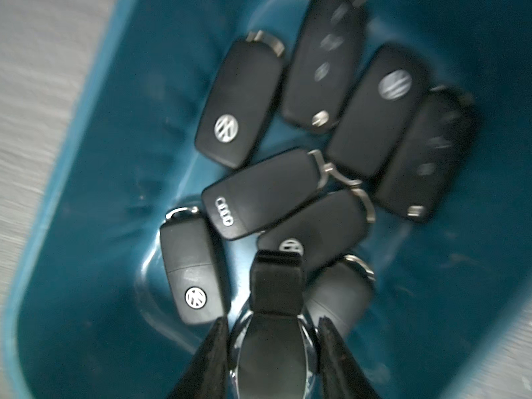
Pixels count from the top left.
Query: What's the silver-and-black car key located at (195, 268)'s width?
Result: 31 mm.
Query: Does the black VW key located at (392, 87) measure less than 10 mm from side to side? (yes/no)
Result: No.
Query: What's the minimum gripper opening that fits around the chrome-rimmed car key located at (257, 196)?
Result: 30 mm.
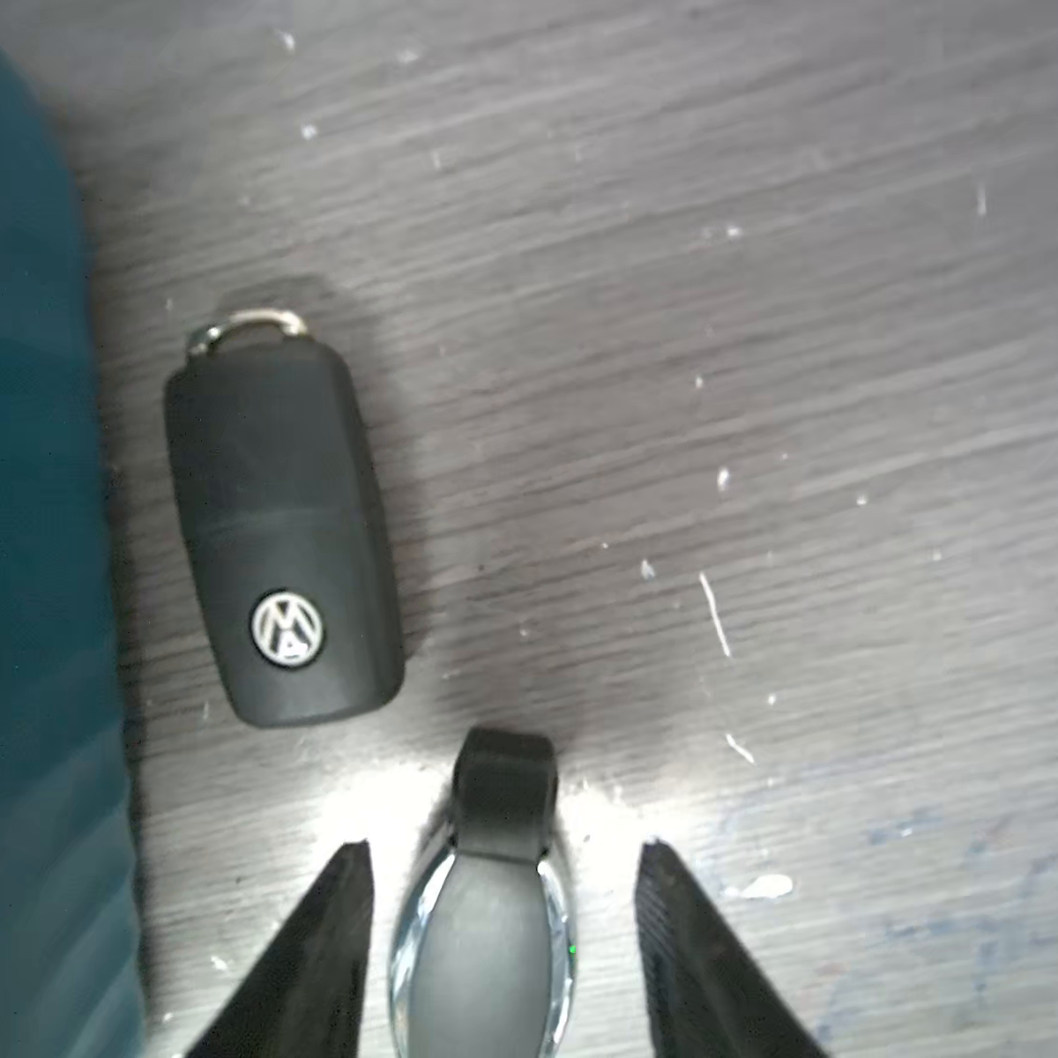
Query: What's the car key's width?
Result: 34 mm.
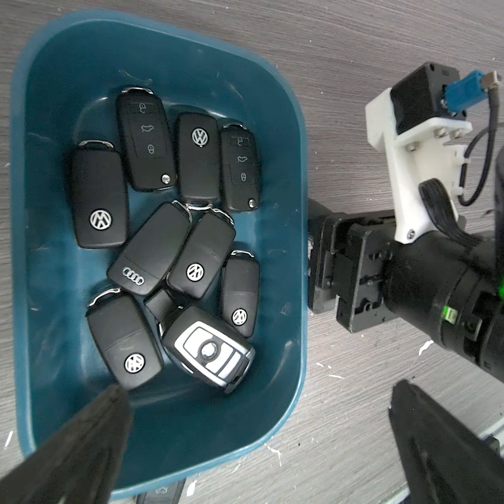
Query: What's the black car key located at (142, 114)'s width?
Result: 32 mm.
